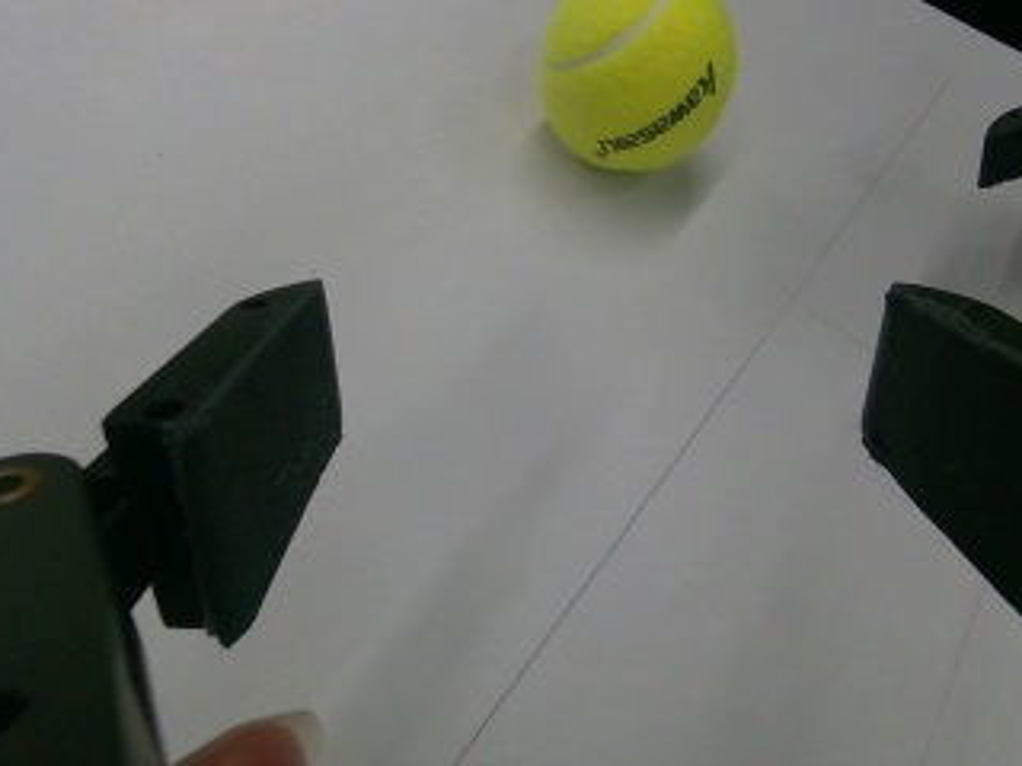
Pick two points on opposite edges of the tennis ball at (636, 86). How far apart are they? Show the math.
Physical size ~ 6.3 cm
Endpoints: (541, 86), (732, 86)
Size in the image = 732 - 541 = 191 px
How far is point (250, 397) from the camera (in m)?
0.08
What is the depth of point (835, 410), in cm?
22.5
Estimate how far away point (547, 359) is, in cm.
21.2
